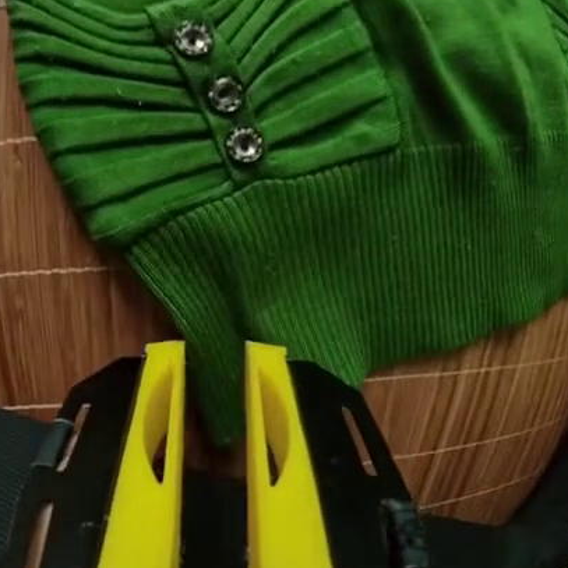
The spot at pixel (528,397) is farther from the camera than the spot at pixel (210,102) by 0.115 metres.
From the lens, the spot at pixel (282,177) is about 0.185 metres away.
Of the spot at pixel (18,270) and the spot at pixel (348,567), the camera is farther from the spot at pixel (18,270).
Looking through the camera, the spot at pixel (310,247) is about 0.197 metres away.
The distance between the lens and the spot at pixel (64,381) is 0.172 metres.
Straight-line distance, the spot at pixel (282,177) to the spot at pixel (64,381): 0.147 metres.
